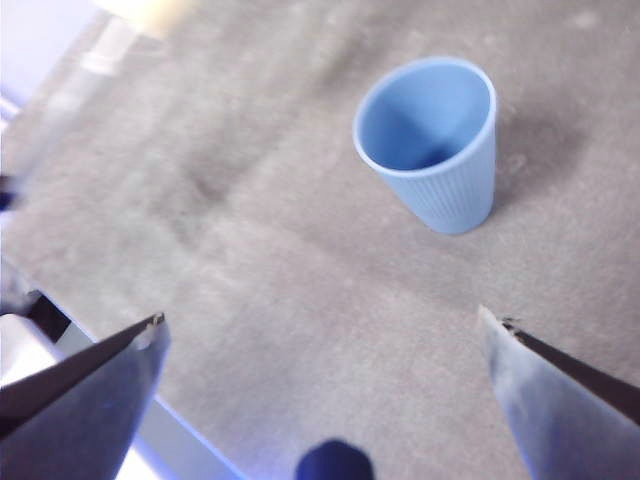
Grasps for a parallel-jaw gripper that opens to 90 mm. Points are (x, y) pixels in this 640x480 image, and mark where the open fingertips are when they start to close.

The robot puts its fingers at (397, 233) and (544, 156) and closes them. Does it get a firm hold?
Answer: No

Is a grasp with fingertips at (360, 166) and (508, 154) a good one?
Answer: Yes

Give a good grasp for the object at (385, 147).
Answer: [[364, 172], [505, 113]]

